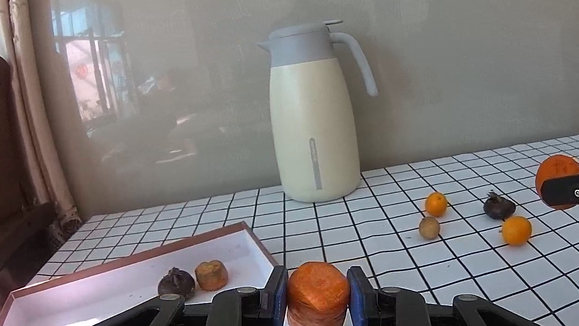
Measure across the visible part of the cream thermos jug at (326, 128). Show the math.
Real span ~ 27.3 cm
Opposite edges: (310, 23), (338, 198)
Apparent span = sqrt((338 - 310)**2 + (198 - 23)**2) = 177 px
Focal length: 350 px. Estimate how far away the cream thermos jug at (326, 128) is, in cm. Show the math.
Depth = focal length * real span / apparent span = 350 * 27.3 / 177 = 54.0 cm
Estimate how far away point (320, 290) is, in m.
0.134
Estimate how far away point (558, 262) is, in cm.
31.0
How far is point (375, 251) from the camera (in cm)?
40.2
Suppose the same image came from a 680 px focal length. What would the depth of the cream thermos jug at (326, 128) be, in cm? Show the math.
Depth = focal length * real span / apparent span = 680 * 27.3 / 177 = 104.9 cm
